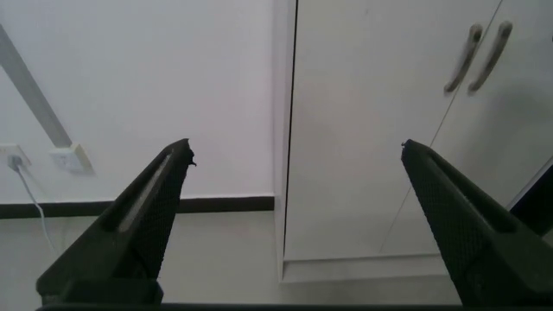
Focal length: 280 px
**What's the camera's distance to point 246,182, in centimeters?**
81.6 cm or so.

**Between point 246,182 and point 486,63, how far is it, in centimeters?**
approx 61.0 cm

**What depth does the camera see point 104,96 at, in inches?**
Roughly 24.3 in from the viewpoint.

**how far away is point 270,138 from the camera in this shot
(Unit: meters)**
That's 0.712 m.

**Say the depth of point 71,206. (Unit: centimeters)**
About 81.5 cm.

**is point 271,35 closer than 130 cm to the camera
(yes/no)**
Yes.

